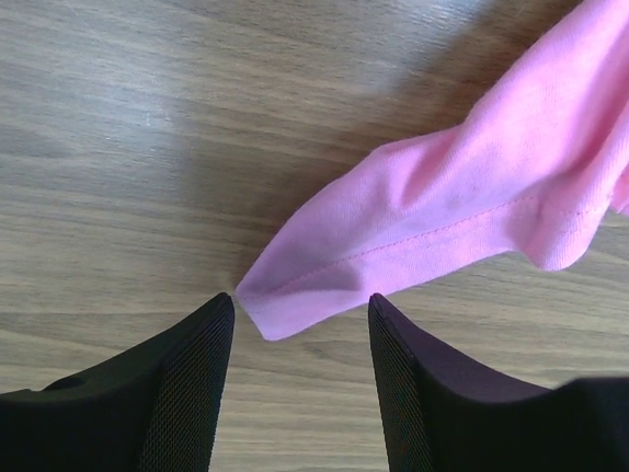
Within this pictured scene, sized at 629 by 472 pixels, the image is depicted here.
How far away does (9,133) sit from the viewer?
0.122 meters

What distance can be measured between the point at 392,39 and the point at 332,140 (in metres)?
0.032

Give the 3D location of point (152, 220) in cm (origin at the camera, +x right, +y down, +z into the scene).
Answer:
(-5.3, -0.5, 14.0)

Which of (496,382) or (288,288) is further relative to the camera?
(288,288)

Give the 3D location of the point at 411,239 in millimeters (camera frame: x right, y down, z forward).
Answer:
(32, 1, 140)

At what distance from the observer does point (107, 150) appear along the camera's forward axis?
12.7 centimetres

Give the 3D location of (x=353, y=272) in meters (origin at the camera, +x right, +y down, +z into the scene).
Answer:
(0.013, 0.012, 0.147)

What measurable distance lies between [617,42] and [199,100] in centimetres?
10.6

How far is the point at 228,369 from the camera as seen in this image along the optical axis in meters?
0.178

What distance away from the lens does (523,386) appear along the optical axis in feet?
0.231

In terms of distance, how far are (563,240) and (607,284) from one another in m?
0.066

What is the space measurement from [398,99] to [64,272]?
0.409ft

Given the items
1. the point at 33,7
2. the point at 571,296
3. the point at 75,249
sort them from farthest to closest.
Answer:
1. the point at 571,296
2. the point at 75,249
3. the point at 33,7

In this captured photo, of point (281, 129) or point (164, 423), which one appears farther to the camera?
point (281, 129)

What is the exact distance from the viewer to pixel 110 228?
14.0 centimetres

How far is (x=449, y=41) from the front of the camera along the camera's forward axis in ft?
0.392

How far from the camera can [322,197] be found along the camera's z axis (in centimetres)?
12.8

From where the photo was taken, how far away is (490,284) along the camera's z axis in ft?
0.545

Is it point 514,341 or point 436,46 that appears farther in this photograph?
point 514,341

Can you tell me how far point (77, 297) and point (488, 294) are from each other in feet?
0.509

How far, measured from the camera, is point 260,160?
0.133 meters

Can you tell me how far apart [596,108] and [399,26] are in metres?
0.055

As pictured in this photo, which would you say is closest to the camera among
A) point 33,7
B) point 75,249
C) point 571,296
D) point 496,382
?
point 496,382
